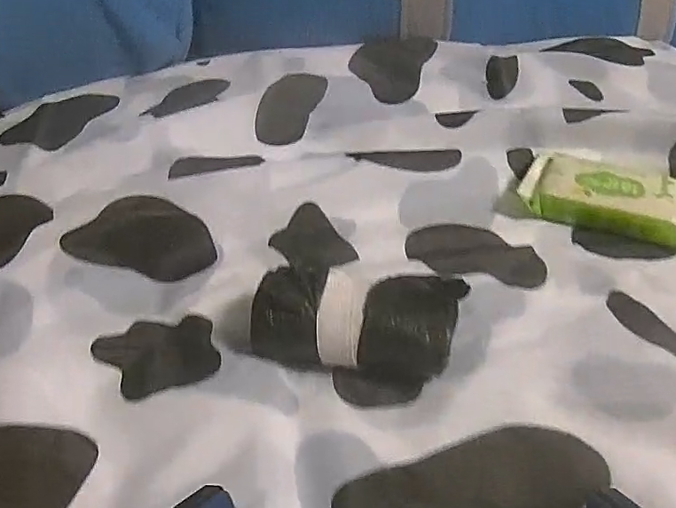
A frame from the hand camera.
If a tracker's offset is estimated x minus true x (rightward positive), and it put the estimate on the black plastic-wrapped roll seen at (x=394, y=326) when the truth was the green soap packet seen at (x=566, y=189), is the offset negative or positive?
Negative.
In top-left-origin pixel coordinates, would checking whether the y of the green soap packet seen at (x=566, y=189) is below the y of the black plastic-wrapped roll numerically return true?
Yes.
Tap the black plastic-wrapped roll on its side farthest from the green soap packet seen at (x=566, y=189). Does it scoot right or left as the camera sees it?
Right.
